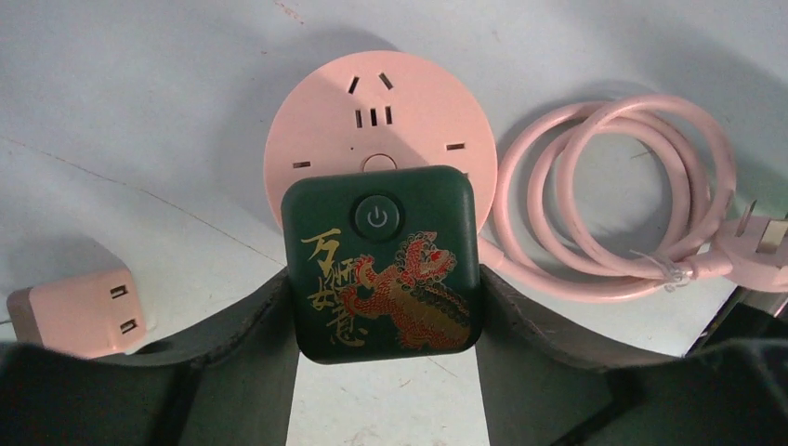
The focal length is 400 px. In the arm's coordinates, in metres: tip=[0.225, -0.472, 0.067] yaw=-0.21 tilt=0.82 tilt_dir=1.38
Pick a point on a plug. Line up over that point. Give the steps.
Plug: at (751, 241)
Going straight down, the gripper lands at: (390, 271)
Offset right in the picture: about 0.160 m
Offset up in the picture: about 0.008 m
Picture right, in the arm's axes = (cos(yaw), sin(yaw)) = (cos(-0.21), sin(-0.21)) = (0.978, -0.208)
Picture up, in the arm's axes = (-sin(yaw), cos(yaw)) = (0.208, 0.978)
Move = offset right * picture right + offset up * picture up = 0.160 * (0.978, -0.208) + 0.008 * (0.208, 0.978) = (0.158, -0.025) m
Target = tip + move = (0.225, -0.472) + (0.158, -0.025) = (0.383, -0.497) m
Distance to move = sqrt(0.158^2 + (-0.025)^2) = 0.160 m
Lined up before moving (within 0.02 m)? 0.160 >= 0.02, so no
